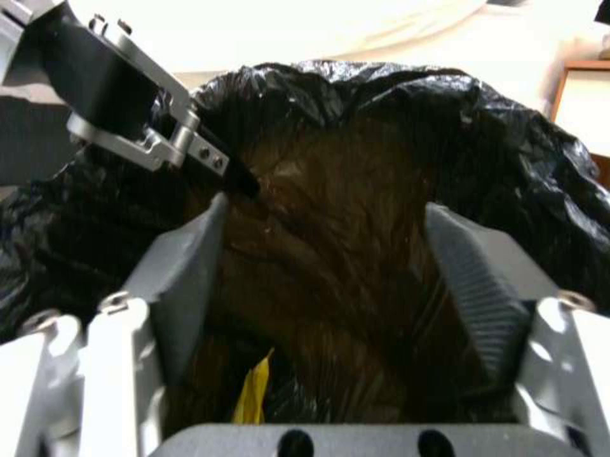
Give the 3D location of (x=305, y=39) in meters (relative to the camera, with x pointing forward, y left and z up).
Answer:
(0.566, 0.003, 0.261)

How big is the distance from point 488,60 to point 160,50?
2.327 feet

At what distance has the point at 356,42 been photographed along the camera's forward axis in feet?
1.991

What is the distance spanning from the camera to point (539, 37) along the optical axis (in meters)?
0.741

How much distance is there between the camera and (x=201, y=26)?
506 millimetres

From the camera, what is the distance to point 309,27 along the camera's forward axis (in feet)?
1.830

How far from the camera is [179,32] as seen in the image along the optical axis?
19.72 inches

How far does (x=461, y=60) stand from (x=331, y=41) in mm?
330

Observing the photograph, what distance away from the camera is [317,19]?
1.825ft

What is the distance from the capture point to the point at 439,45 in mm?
676

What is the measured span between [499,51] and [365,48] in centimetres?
35.8

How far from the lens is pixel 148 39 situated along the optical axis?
496 mm

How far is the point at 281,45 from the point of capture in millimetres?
555

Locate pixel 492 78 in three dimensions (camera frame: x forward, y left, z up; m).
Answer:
(0.736, -0.445, 0.270)

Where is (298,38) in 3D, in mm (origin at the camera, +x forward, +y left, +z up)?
(560, 16, 259)
